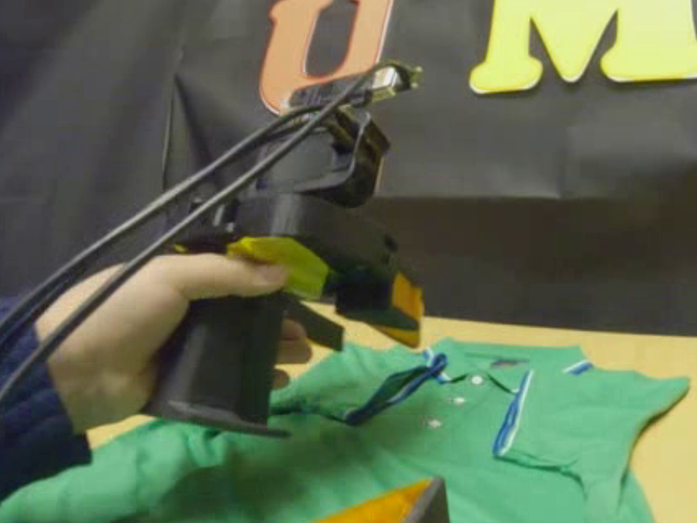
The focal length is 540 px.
Which of point (205,2) and point (605,79) is at the front, depth-wise?
Options: point (205,2) | point (605,79)
point (605,79)
Need the farther of point (538,441) and point (227,348) from the camera.
Options: point (227,348) | point (538,441)
point (538,441)
how far is point (271,331) from point (696,309) in real life
Options: 505 millimeters | 294 millimeters
505 millimeters
